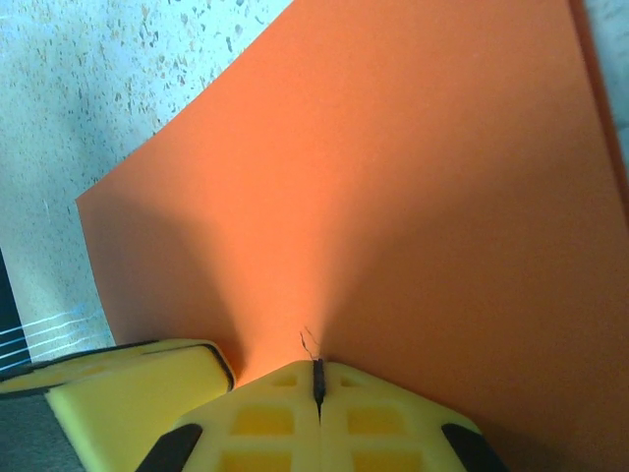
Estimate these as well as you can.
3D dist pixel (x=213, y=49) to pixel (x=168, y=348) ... 3.4 inches
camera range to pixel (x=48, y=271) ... 12.4 inches
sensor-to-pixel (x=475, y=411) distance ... 2.6 inches
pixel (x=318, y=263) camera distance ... 3.4 inches
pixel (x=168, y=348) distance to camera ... 4.6 inches
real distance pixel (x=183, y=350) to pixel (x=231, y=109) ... 2.6 inches
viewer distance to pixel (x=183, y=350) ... 4.2 inches
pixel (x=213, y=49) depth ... 3.8 inches
